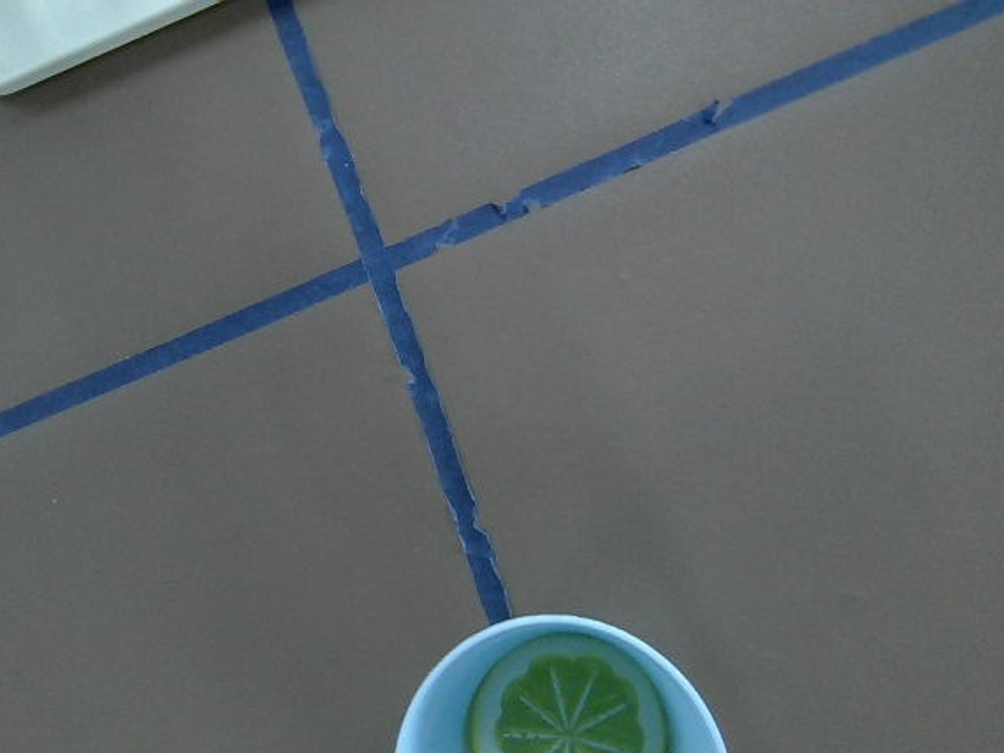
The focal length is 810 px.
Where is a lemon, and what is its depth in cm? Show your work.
Position in the image: (568, 731)
Opposite edges: (470, 737), (667, 737)
Apparent size = 667 - 470 = 197 px
Real size ≈ 5.7 cm
Depth = focal length * real size / apparent size = 810 * 5.7 / 197 = 23.4 cm
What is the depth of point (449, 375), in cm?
29.1
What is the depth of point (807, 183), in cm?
27.6
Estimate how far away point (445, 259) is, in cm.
29.8
